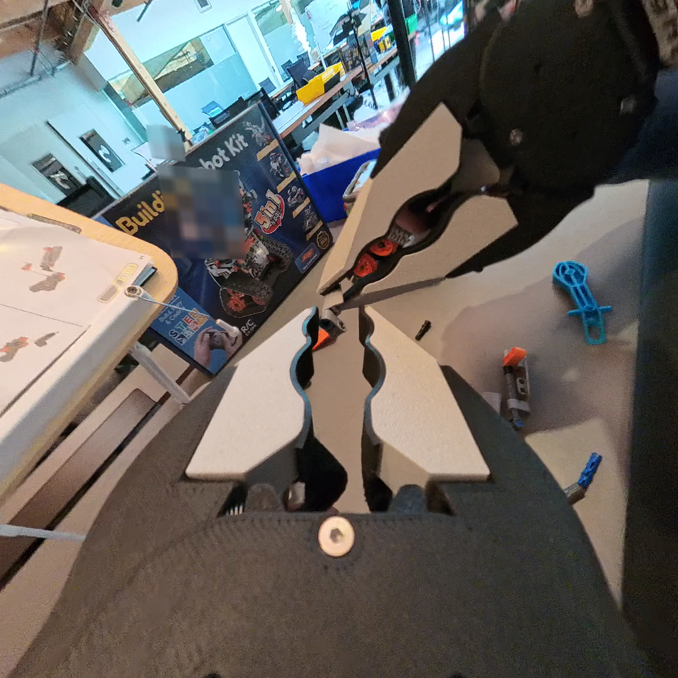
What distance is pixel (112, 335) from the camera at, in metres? Roughly 0.221 metres.
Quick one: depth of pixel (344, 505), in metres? Around 0.231 metres.
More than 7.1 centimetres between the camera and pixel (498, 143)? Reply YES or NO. YES.
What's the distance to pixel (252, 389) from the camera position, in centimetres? I'd say 8.5 centimetres.
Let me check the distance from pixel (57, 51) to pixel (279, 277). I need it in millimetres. Roughly 7849 millimetres.
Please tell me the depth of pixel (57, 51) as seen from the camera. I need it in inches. About 186.9 inches.
